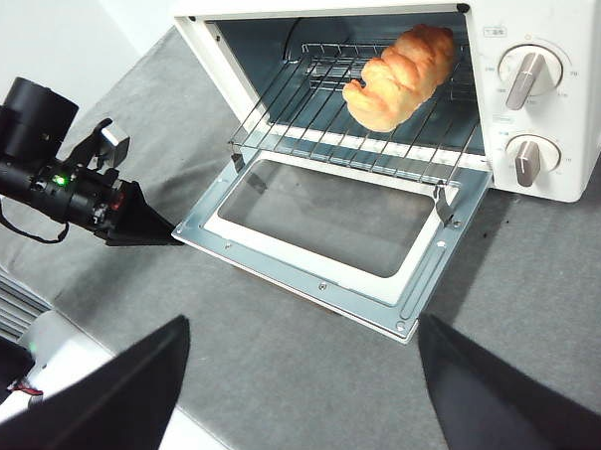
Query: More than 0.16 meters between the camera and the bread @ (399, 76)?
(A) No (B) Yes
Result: B
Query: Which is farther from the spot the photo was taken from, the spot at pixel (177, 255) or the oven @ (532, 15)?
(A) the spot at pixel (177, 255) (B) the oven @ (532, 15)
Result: A
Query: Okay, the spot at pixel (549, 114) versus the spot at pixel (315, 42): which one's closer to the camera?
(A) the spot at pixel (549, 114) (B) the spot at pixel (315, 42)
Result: A
